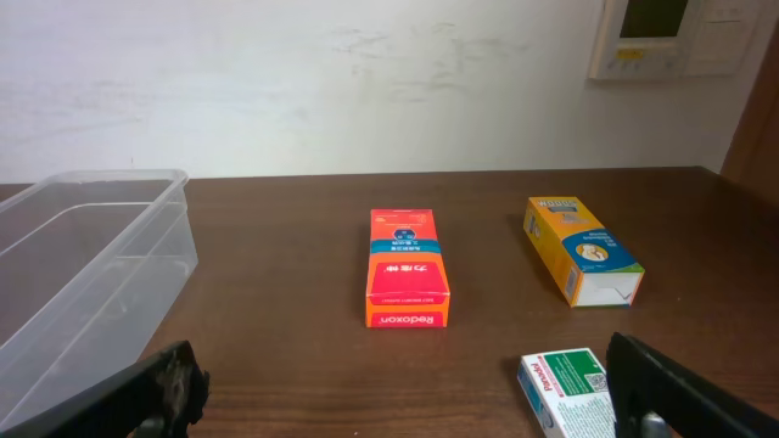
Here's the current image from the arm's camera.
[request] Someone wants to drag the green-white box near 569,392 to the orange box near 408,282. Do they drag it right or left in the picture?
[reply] left
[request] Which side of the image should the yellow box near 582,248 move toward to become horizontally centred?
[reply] left
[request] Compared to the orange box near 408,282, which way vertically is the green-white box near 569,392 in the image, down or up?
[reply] down
